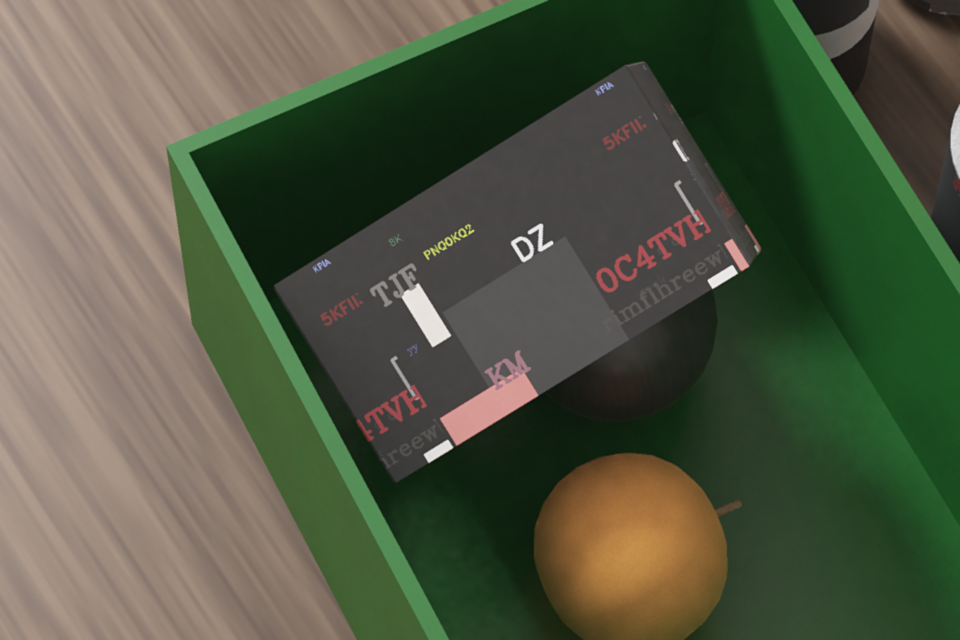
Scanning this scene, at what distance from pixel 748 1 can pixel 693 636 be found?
20.7 cm

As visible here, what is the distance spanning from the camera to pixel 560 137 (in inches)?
43.86

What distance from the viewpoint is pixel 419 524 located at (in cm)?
121.8

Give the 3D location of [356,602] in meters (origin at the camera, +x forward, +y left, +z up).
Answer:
(1.170, 0.039, -0.089)

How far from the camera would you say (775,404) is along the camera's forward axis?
1238 mm

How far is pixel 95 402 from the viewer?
4.073 ft

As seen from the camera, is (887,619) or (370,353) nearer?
(370,353)

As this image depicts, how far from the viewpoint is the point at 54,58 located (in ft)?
4.278

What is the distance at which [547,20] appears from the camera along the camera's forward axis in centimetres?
118.5

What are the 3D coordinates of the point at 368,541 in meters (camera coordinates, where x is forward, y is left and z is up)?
(1.100, 0.033, -0.066)

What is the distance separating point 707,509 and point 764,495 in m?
0.063

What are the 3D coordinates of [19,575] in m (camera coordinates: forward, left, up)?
(1.212, 0.151, -0.084)

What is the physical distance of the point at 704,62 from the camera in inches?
49.60

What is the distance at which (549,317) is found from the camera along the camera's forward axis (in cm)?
111.9

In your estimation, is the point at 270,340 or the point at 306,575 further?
the point at 306,575

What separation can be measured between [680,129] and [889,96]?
0.556 feet

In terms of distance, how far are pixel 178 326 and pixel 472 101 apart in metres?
0.133

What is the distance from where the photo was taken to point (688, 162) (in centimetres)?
111.2

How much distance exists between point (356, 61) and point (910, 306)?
0.785ft

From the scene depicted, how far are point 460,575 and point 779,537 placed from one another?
10.6cm
